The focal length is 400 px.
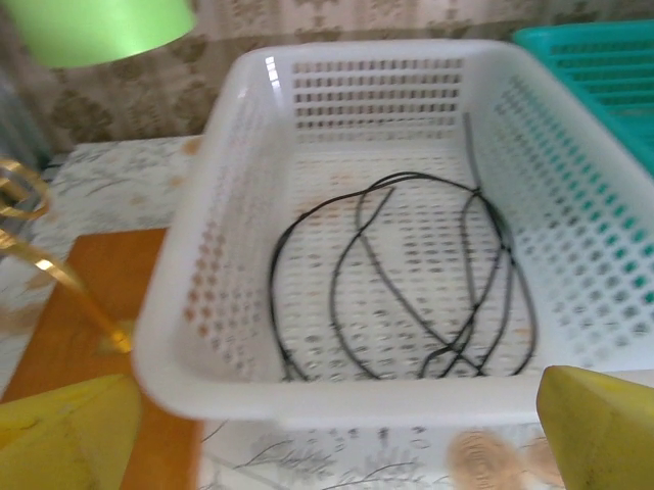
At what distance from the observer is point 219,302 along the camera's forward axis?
0.22 metres

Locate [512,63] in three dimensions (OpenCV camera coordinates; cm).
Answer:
(16.3, -16.3, 35.4)

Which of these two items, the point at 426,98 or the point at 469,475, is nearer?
the point at 469,475

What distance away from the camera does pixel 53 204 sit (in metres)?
0.39

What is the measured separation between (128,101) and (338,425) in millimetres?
454

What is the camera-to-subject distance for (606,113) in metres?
0.28

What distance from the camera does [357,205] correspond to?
14.45 inches

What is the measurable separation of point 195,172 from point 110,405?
0.18 m

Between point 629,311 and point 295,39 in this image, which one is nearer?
point 629,311

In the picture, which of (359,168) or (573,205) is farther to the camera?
(359,168)

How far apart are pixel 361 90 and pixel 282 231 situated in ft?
0.55

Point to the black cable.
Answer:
(353, 240)

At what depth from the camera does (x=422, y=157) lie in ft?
1.36

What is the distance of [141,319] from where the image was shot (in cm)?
17.0

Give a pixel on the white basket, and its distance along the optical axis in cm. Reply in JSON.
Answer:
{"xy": [204, 306], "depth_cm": 20.3}

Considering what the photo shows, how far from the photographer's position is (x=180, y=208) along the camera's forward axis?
22.0 centimetres

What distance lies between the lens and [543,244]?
11.44 inches

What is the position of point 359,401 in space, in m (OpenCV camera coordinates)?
(0.010, 0.057, 0.144)

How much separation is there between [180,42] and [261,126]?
0.500 ft
